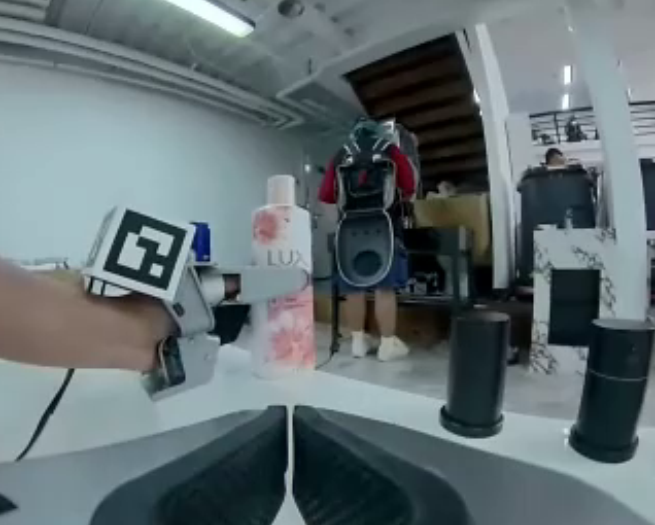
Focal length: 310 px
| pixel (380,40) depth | 2.6 meters |
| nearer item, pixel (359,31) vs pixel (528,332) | Pixel (528,332) |
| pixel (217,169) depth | 3.5 meters |
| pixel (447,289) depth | 2.7 meters |
